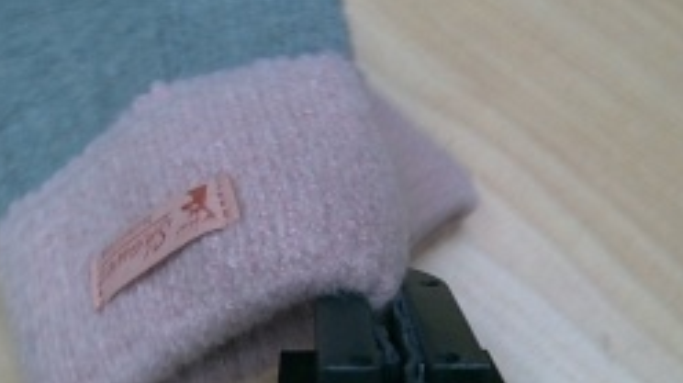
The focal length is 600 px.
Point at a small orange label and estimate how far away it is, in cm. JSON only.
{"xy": [196, 213], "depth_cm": 9.9}
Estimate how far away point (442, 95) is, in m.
0.196
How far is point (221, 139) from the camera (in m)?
0.124
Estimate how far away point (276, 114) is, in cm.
12.3
